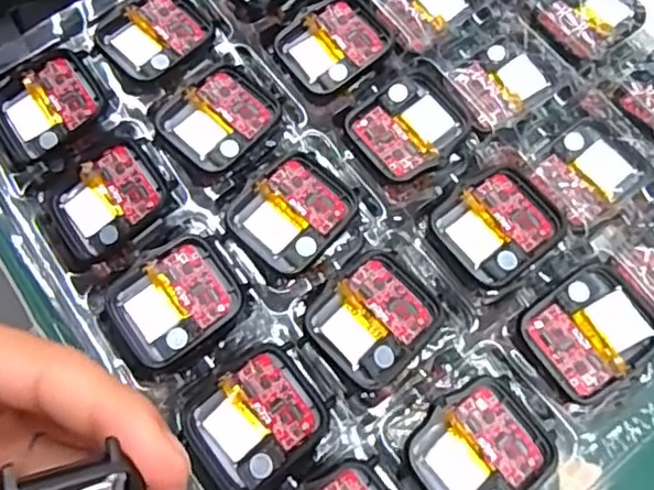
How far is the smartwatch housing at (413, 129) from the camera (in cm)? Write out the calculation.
Opposite edges: (368, 162), (446, 97)
Actual size ≈ 4.0 cm
Apparent size = √((446 − 368)² + (162 − 97)²) = 102 px
Focal length ≈ 650 px
Depth = focal length × actual size / apparent size = 650 × 4.0 / 102 = 25.5 cm
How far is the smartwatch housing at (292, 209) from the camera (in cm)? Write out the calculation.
Opposite edges: (330, 176), (255, 257)
Actual size ≈ 4.1 cm
Apparent size = √((330 − 255)² + (257 − 176)²) = 110 px
Depth = focal length × actual size / apparent size = 650 × 4.1 / 110 = 24.2 cm
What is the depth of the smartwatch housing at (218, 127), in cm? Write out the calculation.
Opposite edges: (250, 85), (182, 157)
Actual size ≈ 3.9 cm
Apparent size = √((250 − 182)² + (157 − 85)²) = 99 px
Depth = focal length × actual size / apparent size = 650 × 3.9 / 99 = 25.6 cm
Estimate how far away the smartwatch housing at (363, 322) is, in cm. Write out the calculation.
Opposite edges: (414, 282), (333, 364)
Actual size ≈ 4.0 cm
Apparent size = √((414 − 333)² + (364 − 282)²) = 115 px
Depth = focal length × actual size / apparent size = 650 × 4.0 / 115 = 22.6 cm
